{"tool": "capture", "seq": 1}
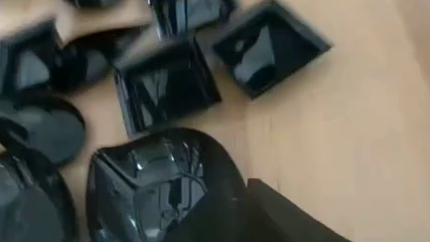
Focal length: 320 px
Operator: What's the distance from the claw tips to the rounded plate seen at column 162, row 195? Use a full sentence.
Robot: The Euclidean distance from the gripper fingertips to the rounded plate seen at column 162, row 195 is 0.066 m.
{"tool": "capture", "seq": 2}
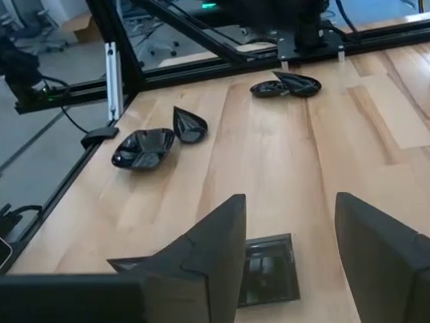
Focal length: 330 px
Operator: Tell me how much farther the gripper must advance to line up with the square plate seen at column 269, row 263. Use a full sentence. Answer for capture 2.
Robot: Projected onto the approach axis, the distance from the fingertips to the square plate seen at column 269, row 263 comes to 0.130 m.
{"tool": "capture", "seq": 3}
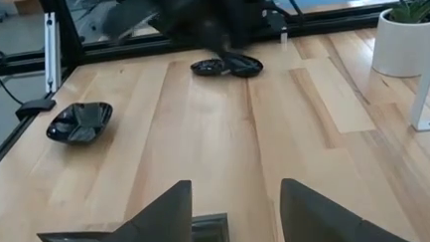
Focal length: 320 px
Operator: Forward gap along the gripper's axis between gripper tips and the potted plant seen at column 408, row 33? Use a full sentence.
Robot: For the fingertips to be even with the potted plant seen at column 408, row 33, the arm must advance 0.333 m.
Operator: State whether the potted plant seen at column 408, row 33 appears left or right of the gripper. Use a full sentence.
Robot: To grasp the potted plant seen at column 408, row 33, the jaws have to slide right.
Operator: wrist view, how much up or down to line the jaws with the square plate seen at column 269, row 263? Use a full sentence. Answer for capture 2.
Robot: According to the wrist camera, the square plate seen at column 269, row 263 sits relative to the claw's center line at 0.131 m down.
